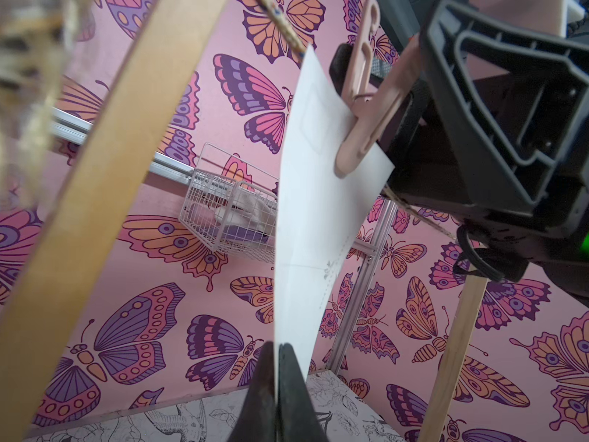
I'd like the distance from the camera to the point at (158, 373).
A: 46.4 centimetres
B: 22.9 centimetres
A
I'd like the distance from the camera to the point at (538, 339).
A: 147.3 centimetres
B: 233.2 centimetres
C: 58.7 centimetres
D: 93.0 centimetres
C
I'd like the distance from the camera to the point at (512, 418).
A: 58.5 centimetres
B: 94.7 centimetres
A
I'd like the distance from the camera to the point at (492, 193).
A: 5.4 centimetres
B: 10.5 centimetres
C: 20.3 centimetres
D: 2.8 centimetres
B
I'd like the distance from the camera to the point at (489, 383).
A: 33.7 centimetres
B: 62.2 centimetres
B
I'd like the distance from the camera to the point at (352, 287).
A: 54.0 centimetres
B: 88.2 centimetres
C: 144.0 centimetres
B
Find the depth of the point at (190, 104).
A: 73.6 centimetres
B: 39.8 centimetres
B
